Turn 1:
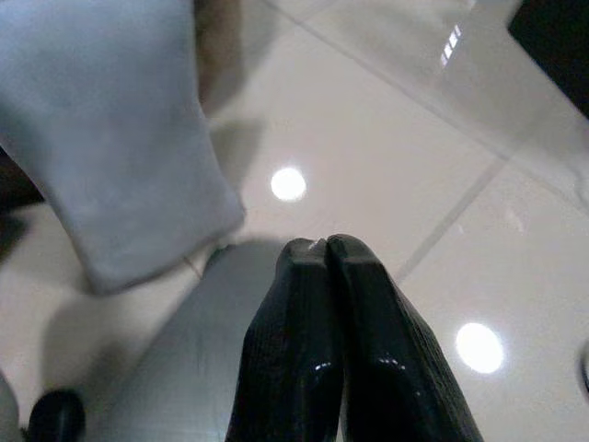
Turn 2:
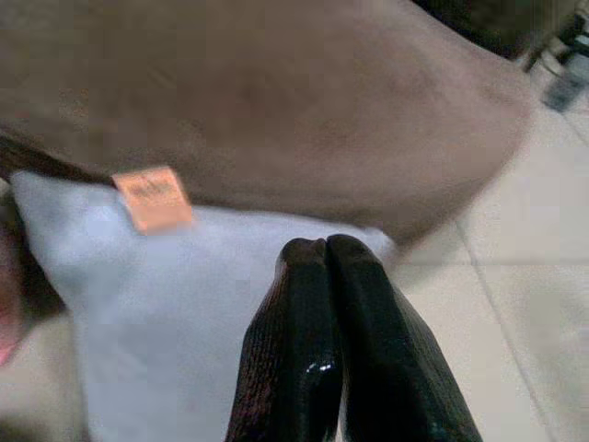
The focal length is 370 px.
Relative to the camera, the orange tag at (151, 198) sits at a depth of 0.278m.
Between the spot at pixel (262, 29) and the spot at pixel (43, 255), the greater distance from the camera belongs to the spot at pixel (262, 29).
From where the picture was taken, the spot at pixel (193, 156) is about 0.322m away.
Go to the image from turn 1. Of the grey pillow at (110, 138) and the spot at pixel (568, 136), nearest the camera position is the grey pillow at (110, 138).
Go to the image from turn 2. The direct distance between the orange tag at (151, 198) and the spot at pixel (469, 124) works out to 0.343m.
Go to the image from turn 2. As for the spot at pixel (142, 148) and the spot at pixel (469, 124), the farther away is the spot at pixel (469, 124).
